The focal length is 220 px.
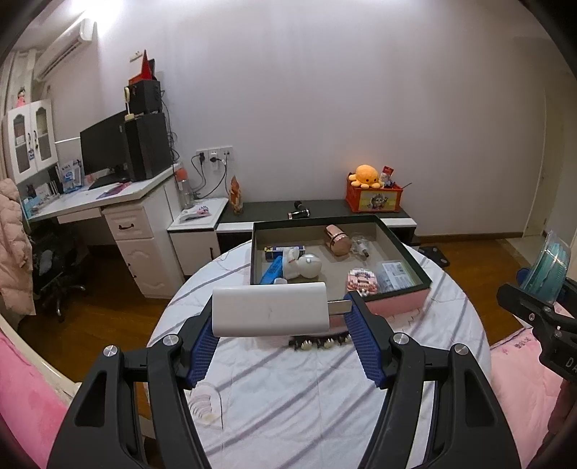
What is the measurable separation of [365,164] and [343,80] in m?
0.57

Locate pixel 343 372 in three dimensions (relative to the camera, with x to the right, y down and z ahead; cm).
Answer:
(7.7, 17.2, 23.8)

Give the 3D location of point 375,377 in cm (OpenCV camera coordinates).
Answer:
(3.3, 5.0, 6.3)

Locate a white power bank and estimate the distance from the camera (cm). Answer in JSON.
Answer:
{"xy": [271, 308], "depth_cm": 8.3}

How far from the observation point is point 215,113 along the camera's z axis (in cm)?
116.0

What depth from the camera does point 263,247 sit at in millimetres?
471

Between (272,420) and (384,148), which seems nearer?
(272,420)

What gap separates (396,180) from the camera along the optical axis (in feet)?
4.58

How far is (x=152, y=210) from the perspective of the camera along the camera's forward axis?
994 mm

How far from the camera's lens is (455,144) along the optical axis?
1.21 metres

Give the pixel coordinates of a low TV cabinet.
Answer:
[325,212]

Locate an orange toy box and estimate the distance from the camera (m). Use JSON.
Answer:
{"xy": [373, 199], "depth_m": 1.240}

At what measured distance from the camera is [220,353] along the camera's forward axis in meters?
0.27

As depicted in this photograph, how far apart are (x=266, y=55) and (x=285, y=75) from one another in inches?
6.90

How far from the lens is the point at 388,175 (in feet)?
4.38

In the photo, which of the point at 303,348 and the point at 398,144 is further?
the point at 398,144

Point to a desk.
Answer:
[89, 202]

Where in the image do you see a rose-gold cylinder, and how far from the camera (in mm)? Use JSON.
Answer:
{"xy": [339, 240], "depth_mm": 425}

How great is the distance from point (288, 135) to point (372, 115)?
55.8 centimetres

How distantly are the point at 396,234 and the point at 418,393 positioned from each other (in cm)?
132.2

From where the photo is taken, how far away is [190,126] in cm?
118.9

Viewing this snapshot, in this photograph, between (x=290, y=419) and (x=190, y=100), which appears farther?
(x=190, y=100)

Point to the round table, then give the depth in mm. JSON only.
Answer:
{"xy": [288, 381], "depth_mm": 231}
